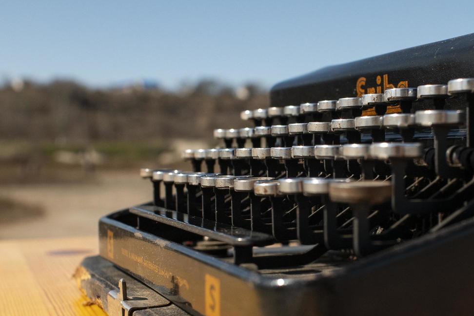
Point x=461, y=64 has a depth from the camera of 15.1 inches.
Ranking the round metal key @ x=361, y=192 and the metal latch @ x=131, y=304 by depth, the farther comes out as the metal latch.
The camera is separated from the gold lettering on typewriter @ x=379, y=89 by 17.3 inches.
The front-to-back separation from point x=184, y=268 back to point x=398, y=64 is 2.9 inches.
A string stretched from the round metal key @ x=361, y=192 to point x=398, y=64 would measure 5.7 inches.
The camera is separated from point x=188, y=260 by 13.7 inches.
In the real scene, the gold lettering on typewriter @ x=379, y=89 and the metal latch @ x=131, y=304 are separated by 5.4 inches, point to point.
